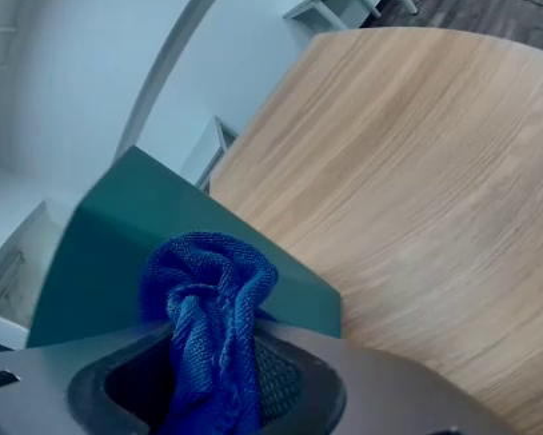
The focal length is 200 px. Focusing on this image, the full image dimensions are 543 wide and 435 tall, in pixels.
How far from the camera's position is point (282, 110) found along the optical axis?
2.170 feet

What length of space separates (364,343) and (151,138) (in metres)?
2.334

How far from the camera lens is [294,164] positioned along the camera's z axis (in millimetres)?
478

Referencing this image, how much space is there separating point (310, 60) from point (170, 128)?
5.610ft

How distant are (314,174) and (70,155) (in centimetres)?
259.8

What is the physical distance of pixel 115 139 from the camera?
160.5 cm

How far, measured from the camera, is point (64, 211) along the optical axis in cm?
165.1

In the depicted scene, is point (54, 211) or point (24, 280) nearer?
point (54, 211)

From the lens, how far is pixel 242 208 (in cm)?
58.6

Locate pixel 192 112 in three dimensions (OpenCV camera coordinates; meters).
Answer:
(-0.742, -1.079, 1.803)

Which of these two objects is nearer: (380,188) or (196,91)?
(380,188)

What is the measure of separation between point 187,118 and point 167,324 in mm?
2188

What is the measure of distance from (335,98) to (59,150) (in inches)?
105.51

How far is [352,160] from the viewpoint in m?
0.351

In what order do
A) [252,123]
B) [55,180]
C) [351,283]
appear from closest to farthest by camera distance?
[351,283] → [252,123] → [55,180]

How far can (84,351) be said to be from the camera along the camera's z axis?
4.2 cm

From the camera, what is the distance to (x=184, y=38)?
4.469 feet

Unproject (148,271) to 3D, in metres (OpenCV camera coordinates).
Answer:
(-0.060, 0.028, 0.086)

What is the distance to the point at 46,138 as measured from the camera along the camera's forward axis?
1241 mm

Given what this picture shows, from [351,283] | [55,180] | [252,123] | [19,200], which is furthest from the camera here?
[55,180]

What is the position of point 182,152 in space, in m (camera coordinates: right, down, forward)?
(-0.954, -0.732, 2.017)

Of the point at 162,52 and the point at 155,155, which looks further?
the point at 155,155

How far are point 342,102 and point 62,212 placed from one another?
2.989 meters
